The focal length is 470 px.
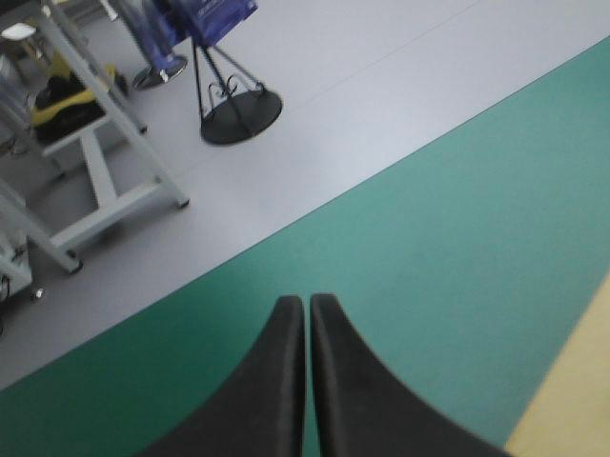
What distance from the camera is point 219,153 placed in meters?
2.395

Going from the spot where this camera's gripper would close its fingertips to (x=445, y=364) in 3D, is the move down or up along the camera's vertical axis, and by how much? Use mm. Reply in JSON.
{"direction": "down", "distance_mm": 131}

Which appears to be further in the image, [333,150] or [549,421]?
[333,150]

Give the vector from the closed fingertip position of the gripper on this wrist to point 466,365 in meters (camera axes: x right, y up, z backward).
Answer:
(0.163, -0.129, -0.354)

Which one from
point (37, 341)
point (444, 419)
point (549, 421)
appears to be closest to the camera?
point (444, 419)

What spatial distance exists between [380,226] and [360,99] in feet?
5.737

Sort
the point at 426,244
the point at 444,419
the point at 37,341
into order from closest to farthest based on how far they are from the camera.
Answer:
the point at 444,419, the point at 426,244, the point at 37,341

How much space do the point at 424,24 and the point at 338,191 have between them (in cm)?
130.0

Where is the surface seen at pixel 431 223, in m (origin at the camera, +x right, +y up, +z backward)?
(0.169, -0.024, -0.615)

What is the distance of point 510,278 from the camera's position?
0.522 metres

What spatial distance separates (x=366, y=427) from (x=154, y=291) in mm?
1895

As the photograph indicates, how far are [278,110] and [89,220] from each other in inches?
41.37

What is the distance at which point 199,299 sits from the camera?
26.17 inches

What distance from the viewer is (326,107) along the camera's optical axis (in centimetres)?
235.2

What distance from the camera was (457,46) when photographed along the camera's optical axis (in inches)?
92.13

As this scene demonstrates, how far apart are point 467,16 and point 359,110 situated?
855 millimetres

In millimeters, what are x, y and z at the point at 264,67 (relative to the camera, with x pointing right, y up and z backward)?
(-227, 846, -2887)

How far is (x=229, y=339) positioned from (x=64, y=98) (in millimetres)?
3001

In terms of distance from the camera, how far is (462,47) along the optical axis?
2317 mm

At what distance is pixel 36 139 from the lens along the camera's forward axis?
292.7cm

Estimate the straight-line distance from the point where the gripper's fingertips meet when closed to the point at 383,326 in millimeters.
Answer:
438

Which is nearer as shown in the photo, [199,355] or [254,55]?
[199,355]

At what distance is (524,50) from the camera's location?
6.961 ft

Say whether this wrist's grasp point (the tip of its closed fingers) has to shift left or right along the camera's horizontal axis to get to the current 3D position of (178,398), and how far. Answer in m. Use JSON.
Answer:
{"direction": "left", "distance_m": 0.148}

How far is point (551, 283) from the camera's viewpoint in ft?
1.650

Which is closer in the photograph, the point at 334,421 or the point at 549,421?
the point at 334,421

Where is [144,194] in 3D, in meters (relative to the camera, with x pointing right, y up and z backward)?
(-0.693, 0.046, -2.083)
